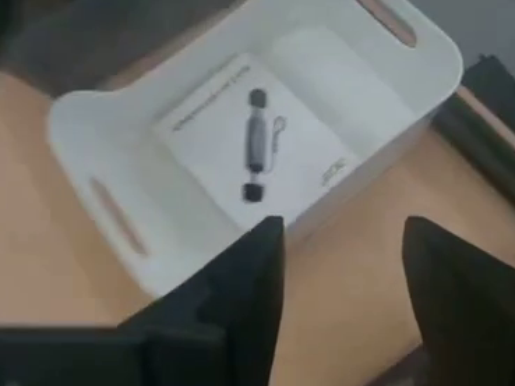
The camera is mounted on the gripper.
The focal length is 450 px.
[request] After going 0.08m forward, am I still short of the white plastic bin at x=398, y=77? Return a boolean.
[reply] True
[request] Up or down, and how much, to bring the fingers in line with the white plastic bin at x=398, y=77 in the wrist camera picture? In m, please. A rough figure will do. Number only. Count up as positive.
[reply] +0.01
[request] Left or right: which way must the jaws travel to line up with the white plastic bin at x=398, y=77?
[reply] right
